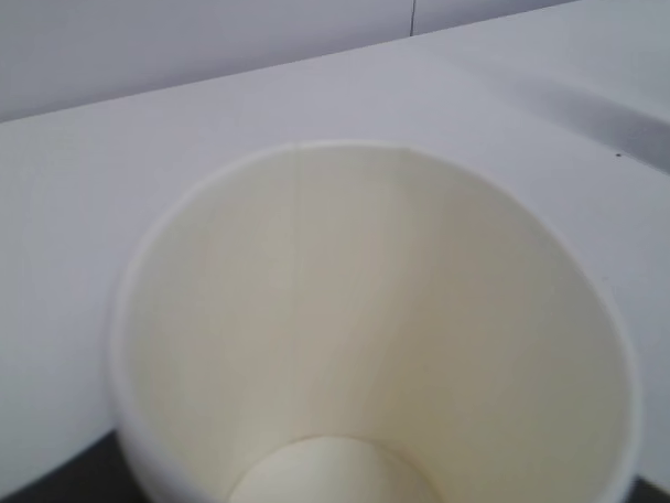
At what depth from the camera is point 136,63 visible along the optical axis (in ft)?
1.064

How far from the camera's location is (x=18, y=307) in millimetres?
178

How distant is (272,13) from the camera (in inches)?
14.41

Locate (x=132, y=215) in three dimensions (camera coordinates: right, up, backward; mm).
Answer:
(-82, 15, -222)

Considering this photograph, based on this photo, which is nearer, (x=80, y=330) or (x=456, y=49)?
(x=80, y=330)

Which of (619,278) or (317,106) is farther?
(317,106)

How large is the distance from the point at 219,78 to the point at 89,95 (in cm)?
7.8

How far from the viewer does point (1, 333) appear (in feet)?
0.553

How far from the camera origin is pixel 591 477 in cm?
7.3

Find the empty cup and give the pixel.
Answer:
(373,317)

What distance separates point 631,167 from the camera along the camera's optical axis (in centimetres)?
27.4

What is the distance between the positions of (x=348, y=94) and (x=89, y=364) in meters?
0.234

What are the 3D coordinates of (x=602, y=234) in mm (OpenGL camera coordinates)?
(111, 7, -225)

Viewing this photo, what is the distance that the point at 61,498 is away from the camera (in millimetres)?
67

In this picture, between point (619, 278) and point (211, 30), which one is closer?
point (619, 278)

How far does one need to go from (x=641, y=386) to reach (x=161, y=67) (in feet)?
1.001

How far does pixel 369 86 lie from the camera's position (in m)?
0.348
